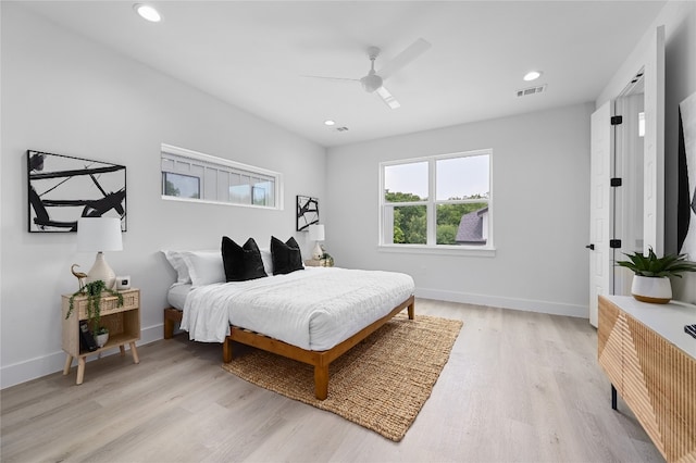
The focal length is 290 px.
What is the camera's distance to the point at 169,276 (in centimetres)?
307

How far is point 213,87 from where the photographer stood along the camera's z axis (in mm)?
3291

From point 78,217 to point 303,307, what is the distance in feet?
6.76

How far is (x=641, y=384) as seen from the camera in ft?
4.56

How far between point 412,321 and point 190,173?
3.20m

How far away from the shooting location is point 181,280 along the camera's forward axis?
3047 millimetres

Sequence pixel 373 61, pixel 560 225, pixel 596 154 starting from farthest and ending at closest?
pixel 560 225 > pixel 596 154 > pixel 373 61

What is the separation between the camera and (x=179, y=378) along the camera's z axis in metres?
2.21

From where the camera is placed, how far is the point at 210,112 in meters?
3.49

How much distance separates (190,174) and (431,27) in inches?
116

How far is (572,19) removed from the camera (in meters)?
2.21

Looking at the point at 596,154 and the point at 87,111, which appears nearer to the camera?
the point at 87,111

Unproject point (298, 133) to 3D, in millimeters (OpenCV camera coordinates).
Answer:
(-831, -1654, 4844)

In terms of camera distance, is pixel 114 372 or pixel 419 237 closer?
pixel 114 372

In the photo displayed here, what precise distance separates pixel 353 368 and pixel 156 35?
322 centimetres

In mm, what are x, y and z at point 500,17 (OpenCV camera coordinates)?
(1164, -1627, 2195)

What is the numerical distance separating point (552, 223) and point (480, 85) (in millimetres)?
2101

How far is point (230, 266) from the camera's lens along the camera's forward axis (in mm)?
3018

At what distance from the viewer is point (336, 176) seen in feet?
18.2

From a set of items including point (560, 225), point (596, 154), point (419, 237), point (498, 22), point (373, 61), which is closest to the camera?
point (498, 22)

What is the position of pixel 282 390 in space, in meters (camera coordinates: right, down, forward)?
(-0.46, 1.13, 2.04)

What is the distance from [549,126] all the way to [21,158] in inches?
216

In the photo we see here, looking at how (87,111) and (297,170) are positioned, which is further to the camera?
(297,170)
